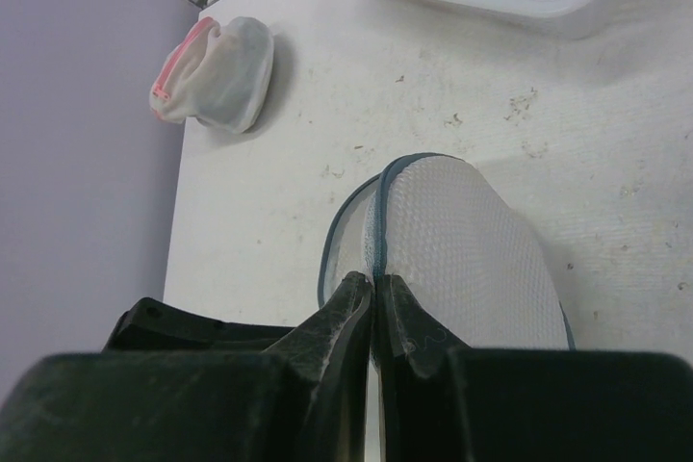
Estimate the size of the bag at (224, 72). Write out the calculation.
Physical size ≈ 13.2 cm
Edges: (165, 62), (268, 80)
Size in the image = sqrt((268 - 165)^2 + (80 - 62)^2) = 105 px
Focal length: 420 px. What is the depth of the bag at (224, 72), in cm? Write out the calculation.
Depth = focal length * physical size / size in the image = 420 * 13.2 / 105 = 52.8 cm
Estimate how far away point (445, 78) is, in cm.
45.2
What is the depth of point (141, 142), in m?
0.716
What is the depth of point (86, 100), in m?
0.649
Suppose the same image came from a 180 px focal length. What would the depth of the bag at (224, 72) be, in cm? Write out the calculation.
Depth = focal length * physical size / size in the image = 180 * 13.2 / 105 = 22.6 cm
